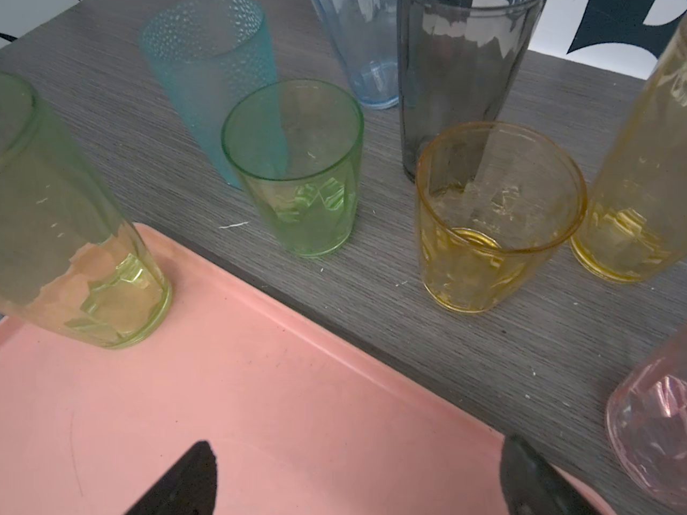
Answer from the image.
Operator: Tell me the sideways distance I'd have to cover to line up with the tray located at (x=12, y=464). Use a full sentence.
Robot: Relative to the jaws, the side-to-side position of the tray located at (x=12, y=464) is 19.7 centimetres left.
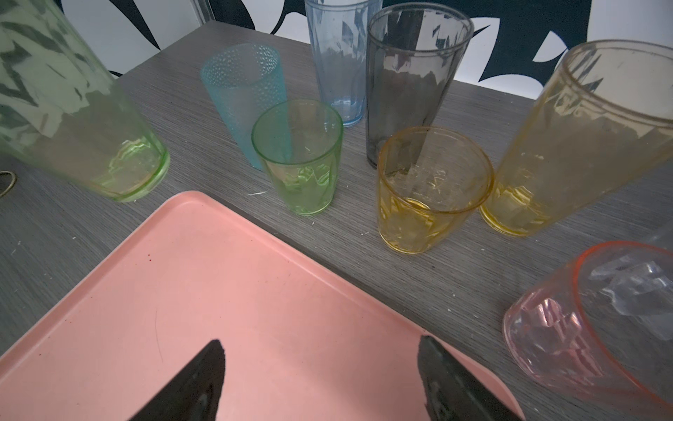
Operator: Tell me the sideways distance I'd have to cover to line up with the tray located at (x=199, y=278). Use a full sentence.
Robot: Relative to the jaws, the side-to-side position of the tray located at (x=199, y=278) is 12.2 centimetres left.
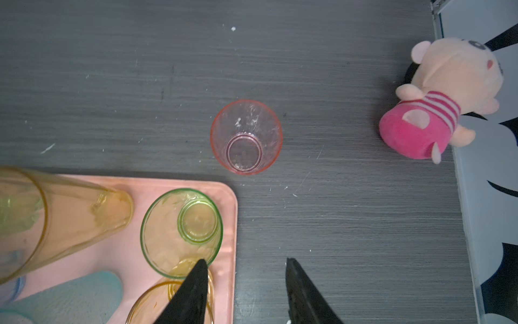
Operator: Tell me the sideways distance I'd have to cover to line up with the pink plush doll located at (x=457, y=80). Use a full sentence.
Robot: Relative to the jaws, the side-to-side position of the pink plush doll located at (x=457, y=80) is 29.4 centimetres right.
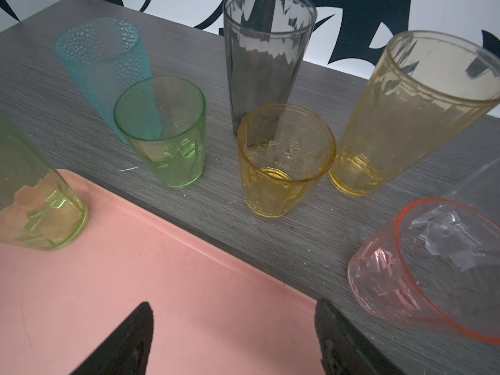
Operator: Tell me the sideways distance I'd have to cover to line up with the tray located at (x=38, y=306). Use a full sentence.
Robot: Relative to the jaws, the side-to-side position of the tray located at (x=38, y=306) is 18.0 centimetres left.
